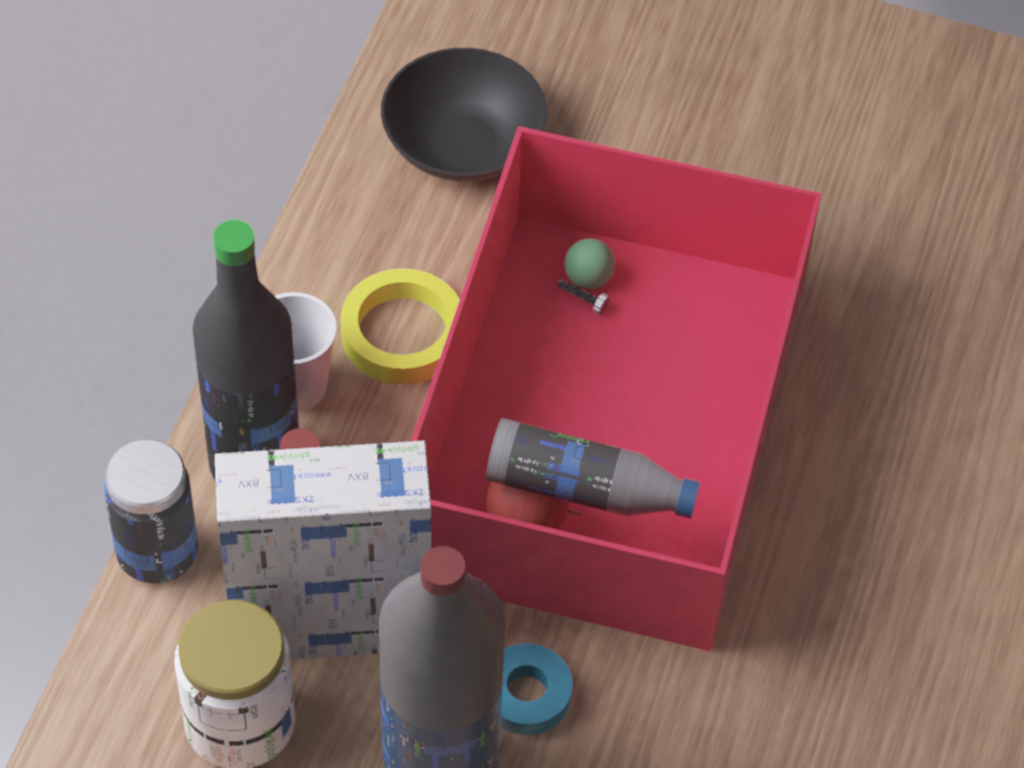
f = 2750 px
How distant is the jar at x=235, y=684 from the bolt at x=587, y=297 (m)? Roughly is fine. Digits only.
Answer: 0.5
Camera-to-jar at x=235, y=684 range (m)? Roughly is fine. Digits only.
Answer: 2.0
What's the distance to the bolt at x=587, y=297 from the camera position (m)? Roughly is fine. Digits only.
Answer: 2.3
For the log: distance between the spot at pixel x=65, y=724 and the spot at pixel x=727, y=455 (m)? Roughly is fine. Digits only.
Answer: 0.6
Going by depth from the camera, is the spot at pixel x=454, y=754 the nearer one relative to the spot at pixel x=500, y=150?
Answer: yes
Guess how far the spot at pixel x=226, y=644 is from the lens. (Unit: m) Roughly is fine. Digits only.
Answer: 2.0
